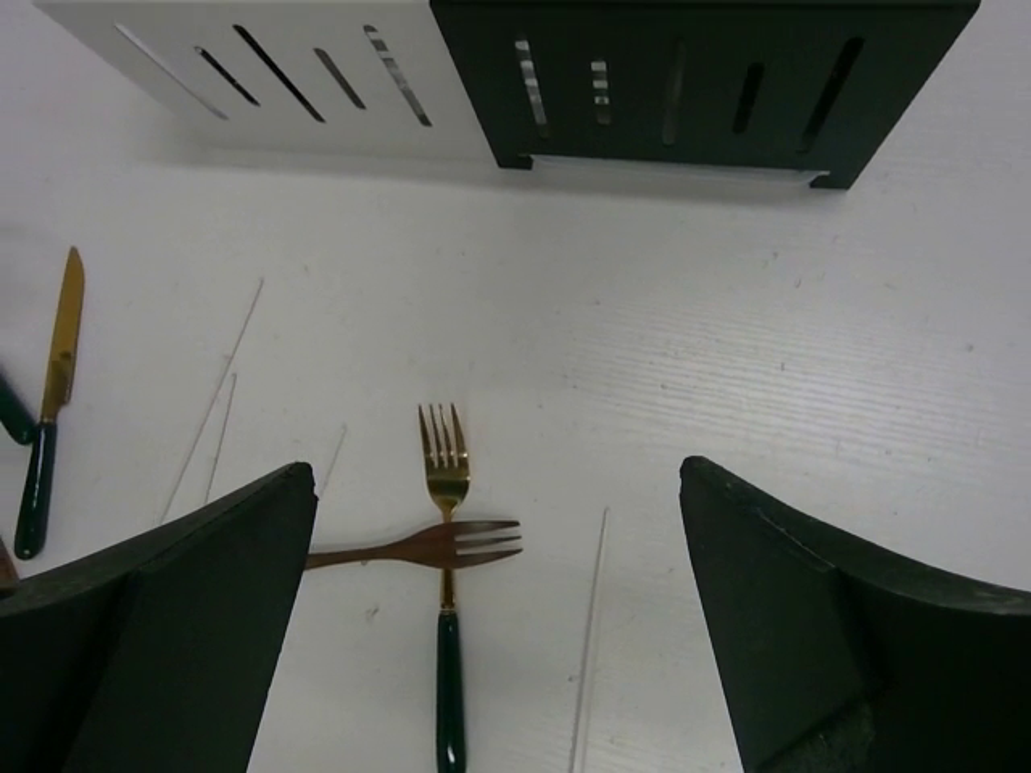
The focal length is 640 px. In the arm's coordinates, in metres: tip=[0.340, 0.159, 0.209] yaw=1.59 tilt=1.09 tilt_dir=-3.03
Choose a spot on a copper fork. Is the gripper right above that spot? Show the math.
Copper fork: pixel (434, 545)
Where the gripper would land: (576, 501)
Gap right in the picture ≈ -0.075 m
Gap up in the picture ≈ -0.022 m
Picture right, in the arm's axes = (cos(yaw), sin(yaw)) = (cos(1.59), sin(1.59)) = (-0.019, 1.000)
Picture up, in the arm's axes = (-sin(yaw), cos(yaw)) = (-1.000, -0.019)
Move = gap right × picture right + gap up × picture up = -0.075 × (-0.019, 1.000) + (-0.022) × (-1.000, -0.019) = (0.023, -0.075) m
New position = tip + move = (0.340, 0.159) + (0.023, -0.075) = (0.363, 0.084) m
Distance to move = √(0.023² + (-0.075)²) = 0.078 m
Lined up (within 0.02 m)? 0.078 ≥ 0.02, so no
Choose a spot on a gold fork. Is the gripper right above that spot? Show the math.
Gold fork: pixel (445, 482)
Where the gripper would land: (576, 501)
Gap right in the picture ≈ -0.070 m
Gap up in the picture ≈ 0.011 m
Picture right, in the arm's axes = (cos(yaw), sin(yaw)) = (cos(1.59), sin(1.59)) = (-0.019, 1.000)
Picture up, in the arm's axes = (-sin(yaw), cos(yaw)) = (-1.000, -0.019)
Move = gap right × picture right + gap up × picture up = -0.070 × (-0.019, 1.000) + 0.011 × (-1.000, -0.019) = (-0.010, -0.070) m
New position = tip + move = (0.340, 0.159) + (-0.010, -0.070) = (0.330, 0.089) m
Distance to move = √((-0.010)² + (-0.070)²) = 0.071 m
Lined up (within 0.02 m)? 0.071 ≥ 0.02, so no
